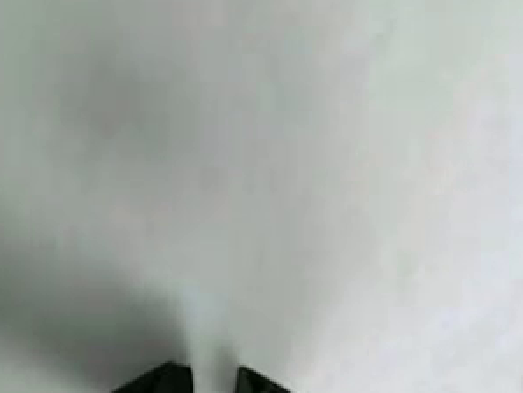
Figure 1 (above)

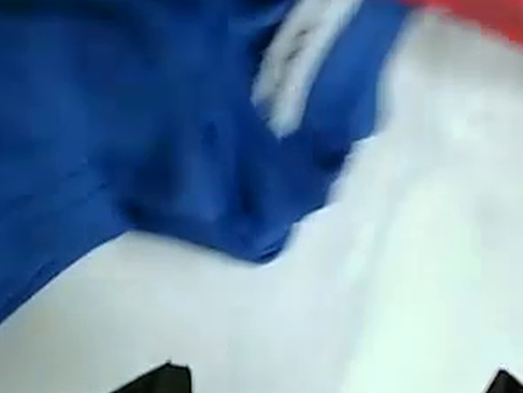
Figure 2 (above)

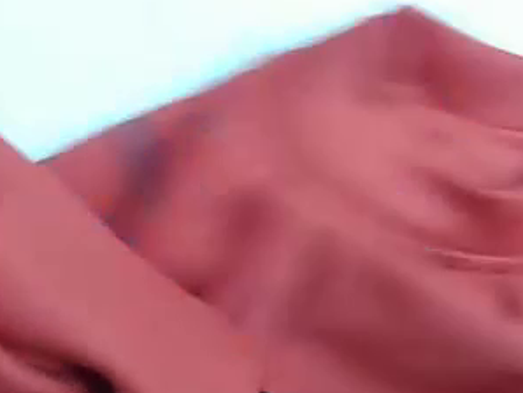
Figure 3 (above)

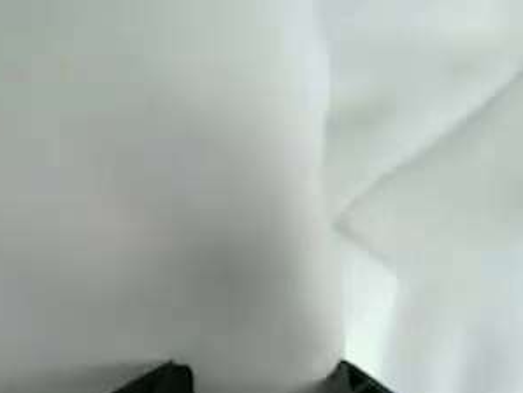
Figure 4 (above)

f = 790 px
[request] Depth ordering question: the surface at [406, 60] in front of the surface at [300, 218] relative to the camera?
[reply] nope
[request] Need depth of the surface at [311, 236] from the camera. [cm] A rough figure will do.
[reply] 16
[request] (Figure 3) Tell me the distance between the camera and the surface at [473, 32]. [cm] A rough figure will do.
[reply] 20
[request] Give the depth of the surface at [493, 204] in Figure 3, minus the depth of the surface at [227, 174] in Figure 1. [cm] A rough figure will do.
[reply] 6
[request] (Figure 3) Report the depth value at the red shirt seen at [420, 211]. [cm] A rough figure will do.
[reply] 18
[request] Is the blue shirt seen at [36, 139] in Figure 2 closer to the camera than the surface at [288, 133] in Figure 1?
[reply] nope
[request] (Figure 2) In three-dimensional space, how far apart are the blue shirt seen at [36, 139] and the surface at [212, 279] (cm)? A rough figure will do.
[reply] 6
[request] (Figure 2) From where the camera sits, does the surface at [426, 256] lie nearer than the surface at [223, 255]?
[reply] nope
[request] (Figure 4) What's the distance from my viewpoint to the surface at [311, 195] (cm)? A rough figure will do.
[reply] 16
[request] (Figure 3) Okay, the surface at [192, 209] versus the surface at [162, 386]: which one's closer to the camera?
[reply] surface at [162, 386]
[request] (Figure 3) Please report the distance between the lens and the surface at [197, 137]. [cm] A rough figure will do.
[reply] 18
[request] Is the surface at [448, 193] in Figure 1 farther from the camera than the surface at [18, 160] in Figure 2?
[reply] nope
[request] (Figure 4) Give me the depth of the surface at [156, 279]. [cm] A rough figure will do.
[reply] 16
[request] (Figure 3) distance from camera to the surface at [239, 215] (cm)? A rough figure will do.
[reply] 17
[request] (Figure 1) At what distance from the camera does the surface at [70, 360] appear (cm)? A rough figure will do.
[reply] 12
